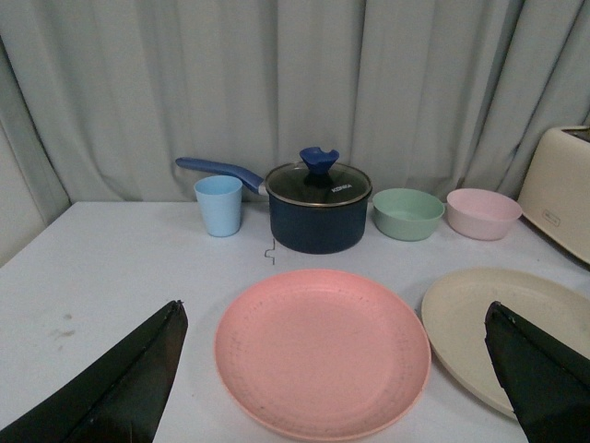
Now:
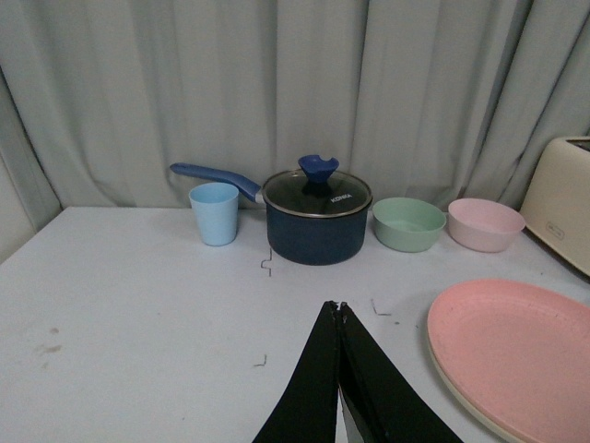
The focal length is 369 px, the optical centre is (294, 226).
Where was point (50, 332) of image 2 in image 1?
[63, 318]
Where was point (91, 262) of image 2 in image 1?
[101, 253]
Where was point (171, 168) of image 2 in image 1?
[177, 162]
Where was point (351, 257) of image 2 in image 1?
[352, 245]
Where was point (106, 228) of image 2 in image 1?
[114, 221]
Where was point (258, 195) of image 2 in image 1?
[261, 187]
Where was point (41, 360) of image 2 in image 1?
[57, 344]
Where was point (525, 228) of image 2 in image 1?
[522, 216]
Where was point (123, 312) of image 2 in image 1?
[133, 299]
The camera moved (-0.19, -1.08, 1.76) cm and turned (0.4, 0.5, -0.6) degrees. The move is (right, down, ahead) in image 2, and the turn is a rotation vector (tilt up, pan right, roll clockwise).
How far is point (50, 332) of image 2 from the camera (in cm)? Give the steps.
Match in image 1: (63, 318)
Lens distortion: small
With the camera's turn undone = (63, 318) rotated by (-0.4, -0.5, 0.6) degrees = (57, 319)
Disparity in y = 319 - 332 = -13 px
Pixels from centre = 319 - 226 = 93 px
Depth = (focal length * move down - pixels from centre * move ahead) / disparity = (369 * (-1.08) - 93 * 1.76) / (-13) = (-398.52 - 163.68) / (-13) = -562.2 / (-13) = 43.2 cm
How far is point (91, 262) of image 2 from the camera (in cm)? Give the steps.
Match in image 1: (101, 253)
Lens distortion: small
With the camera's turn undone = (101, 253) rotated by (-0.4, -0.5, 0.6) degrees = (96, 254)
Disparity in y = 254 - 262 = -8 px, too small to triangulate
Depth ~ 56.0 cm
